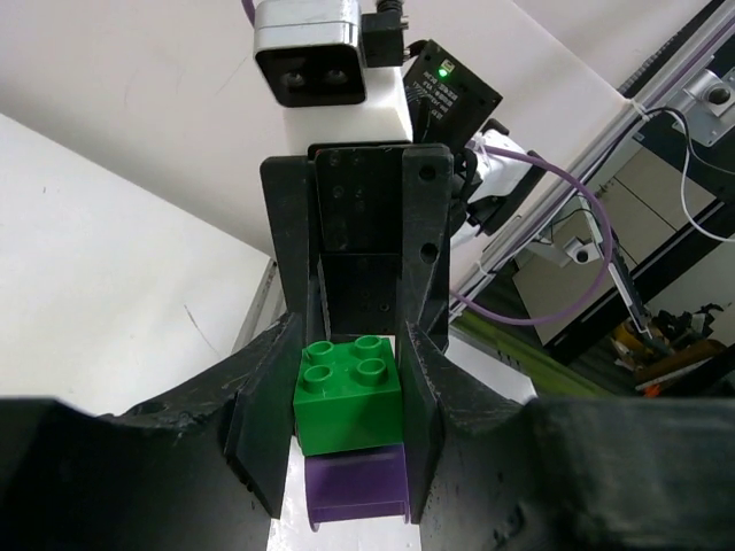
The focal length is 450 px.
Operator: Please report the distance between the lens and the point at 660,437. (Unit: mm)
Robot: 32 mm
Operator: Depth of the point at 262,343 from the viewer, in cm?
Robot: 11.8 cm
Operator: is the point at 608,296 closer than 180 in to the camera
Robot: yes
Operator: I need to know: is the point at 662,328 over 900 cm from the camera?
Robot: no
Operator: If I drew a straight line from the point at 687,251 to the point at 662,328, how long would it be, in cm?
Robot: 155.6 cm
